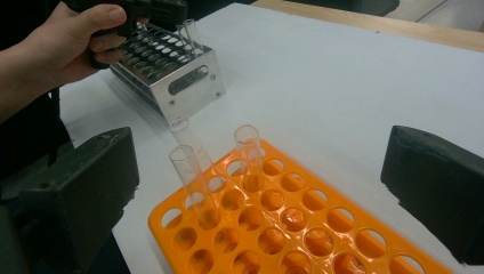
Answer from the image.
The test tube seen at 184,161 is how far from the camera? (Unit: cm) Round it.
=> 15
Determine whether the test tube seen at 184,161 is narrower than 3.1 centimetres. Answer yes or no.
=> yes
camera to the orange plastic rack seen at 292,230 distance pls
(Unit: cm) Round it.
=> 17
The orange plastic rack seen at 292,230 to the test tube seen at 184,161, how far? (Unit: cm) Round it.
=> 9
